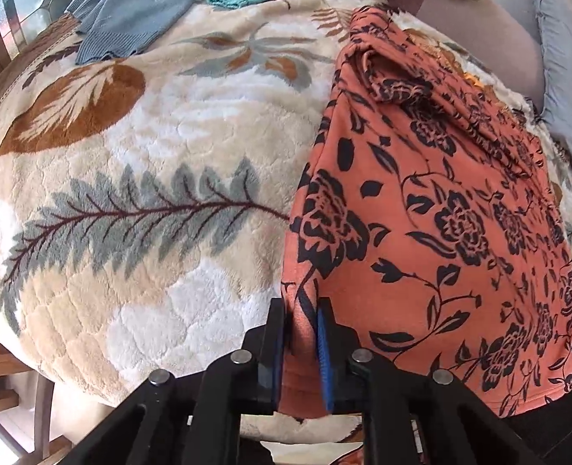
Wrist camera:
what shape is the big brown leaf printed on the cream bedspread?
It's a broad oval.
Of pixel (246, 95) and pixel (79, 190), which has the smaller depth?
Pixel (79, 190).
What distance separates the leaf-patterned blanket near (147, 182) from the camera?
151 millimetres.
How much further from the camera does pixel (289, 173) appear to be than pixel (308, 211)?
27 millimetres.
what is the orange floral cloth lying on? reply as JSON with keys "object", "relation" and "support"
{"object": "orange floral cloth", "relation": "on", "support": "cream quilted bedspread"}
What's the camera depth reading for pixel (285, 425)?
137 millimetres.
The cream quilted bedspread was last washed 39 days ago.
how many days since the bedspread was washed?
It was last washed 39 days ago.
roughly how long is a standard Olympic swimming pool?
An Olympic pool is 50 metres long.
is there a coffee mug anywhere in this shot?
No, there's no coffee mug in view.
